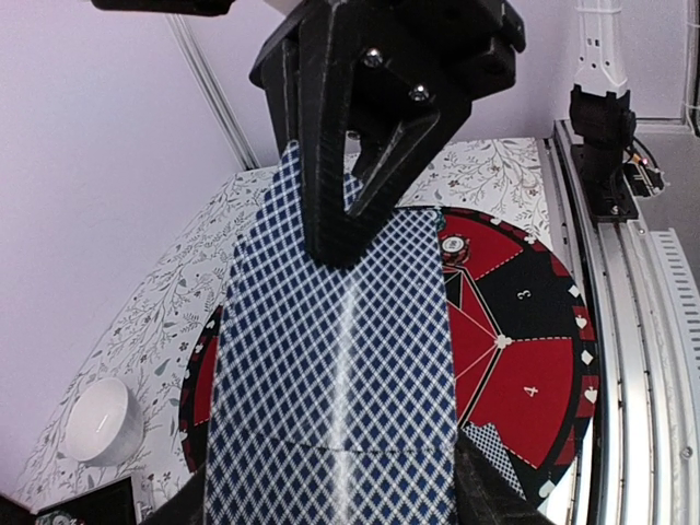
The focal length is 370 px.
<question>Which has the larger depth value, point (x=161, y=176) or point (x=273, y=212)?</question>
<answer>Point (x=161, y=176).</answer>
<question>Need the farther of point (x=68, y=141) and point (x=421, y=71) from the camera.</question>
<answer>Point (x=68, y=141).</answer>
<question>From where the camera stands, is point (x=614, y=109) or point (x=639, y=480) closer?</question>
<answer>Point (x=639, y=480).</answer>
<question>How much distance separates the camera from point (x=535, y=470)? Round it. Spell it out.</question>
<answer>Twenty-four centimetres.</answer>
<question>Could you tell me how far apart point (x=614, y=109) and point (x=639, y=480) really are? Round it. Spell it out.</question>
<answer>Thirty-nine centimetres.</answer>
